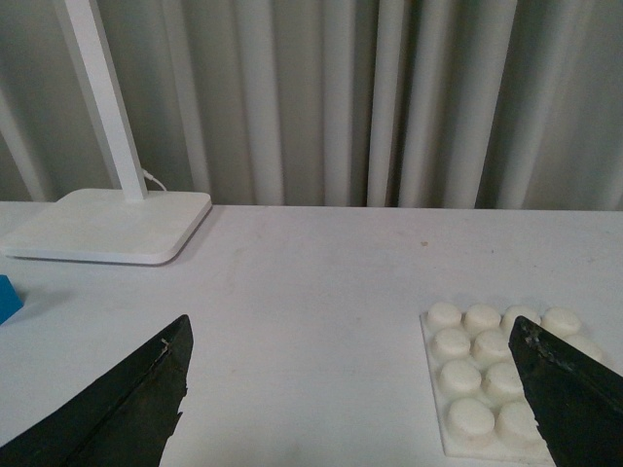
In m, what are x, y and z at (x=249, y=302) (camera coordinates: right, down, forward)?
(-0.061, 0.063, 0.380)

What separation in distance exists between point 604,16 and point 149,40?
1.849 feet

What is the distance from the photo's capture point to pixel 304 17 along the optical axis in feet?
1.580

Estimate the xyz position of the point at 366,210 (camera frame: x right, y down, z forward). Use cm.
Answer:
(7.6, -3.9, 54.3)

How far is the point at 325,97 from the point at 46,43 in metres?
0.385

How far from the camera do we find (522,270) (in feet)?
1.366

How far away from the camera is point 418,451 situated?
0.822ft

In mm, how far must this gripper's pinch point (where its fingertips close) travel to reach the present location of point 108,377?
54

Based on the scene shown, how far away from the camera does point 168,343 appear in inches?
3.41

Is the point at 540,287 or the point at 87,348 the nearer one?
the point at 87,348

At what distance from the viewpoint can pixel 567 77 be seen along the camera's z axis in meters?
0.472

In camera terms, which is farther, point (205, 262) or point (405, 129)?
point (405, 129)

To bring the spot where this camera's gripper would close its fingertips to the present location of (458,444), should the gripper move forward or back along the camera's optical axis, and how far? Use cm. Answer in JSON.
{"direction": "forward", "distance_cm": 15.5}

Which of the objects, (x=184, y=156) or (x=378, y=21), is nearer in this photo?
(x=378, y=21)

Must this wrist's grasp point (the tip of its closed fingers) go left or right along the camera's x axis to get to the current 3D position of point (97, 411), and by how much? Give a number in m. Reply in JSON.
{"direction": "left", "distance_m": 0.045}

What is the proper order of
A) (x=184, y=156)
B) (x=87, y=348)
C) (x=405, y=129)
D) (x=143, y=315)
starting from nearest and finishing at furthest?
(x=87, y=348) < (x=143, y=315) < (x=405, y=129) < (x=184, y=156)

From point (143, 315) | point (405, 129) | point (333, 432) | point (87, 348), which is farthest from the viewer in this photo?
point (405, 129)

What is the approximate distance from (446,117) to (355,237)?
0.210 metres

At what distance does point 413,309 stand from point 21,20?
61.3cm

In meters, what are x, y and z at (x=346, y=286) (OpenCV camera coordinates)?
(0.035, 0.050, 0.399)

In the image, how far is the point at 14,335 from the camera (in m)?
0.340

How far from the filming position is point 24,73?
0.543 metres

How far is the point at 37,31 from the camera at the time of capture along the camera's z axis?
20.22 inches

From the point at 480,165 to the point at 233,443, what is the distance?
447 mm

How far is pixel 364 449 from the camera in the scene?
252 mm

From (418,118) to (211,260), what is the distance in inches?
12.43

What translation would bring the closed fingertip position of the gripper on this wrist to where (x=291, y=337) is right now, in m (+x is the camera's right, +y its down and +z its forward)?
(-0.026, 0.064, 0.239)
